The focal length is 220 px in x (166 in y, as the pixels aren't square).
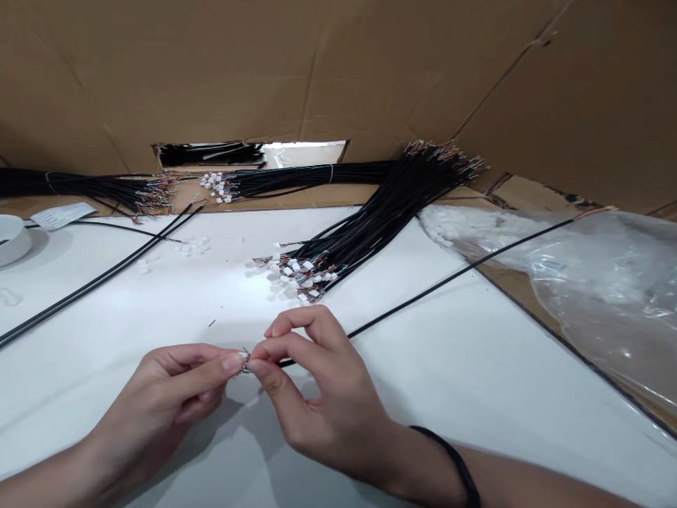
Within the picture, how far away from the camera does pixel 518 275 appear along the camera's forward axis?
405 millimetres

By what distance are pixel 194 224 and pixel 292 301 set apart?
0.748 feet

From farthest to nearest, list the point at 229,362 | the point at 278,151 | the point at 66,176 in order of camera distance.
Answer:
1. the point at 278,151
2. the point at 66,176
3. the point at 229,362

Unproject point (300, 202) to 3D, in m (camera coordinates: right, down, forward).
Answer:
(-0.069, -0.131, 0.432)

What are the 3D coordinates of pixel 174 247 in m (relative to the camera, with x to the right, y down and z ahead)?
(-0.229, -0.012, 0.268)

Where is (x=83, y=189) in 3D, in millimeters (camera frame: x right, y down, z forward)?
(-439, -158, 267)

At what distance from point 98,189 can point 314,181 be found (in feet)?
1.353

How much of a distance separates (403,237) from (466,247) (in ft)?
0.253

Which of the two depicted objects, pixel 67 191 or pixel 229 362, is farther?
pixel 67 191

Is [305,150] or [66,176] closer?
[66,176]

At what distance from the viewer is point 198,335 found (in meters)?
0.200

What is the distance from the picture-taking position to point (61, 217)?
231 millimetres

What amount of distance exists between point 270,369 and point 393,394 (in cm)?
13.5

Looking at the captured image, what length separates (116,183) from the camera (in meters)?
0.280

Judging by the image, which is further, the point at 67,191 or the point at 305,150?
the point at 305,150

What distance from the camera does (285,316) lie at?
0.154 metres

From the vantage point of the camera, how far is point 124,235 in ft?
0.844

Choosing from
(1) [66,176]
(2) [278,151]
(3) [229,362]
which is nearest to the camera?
(3) [229,362]

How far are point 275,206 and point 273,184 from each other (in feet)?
0.209

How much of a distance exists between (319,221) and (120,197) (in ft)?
1.190

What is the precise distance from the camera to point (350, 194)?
49.2 cm

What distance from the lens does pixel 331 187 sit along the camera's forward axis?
1.611ft

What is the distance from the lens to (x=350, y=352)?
153 mm
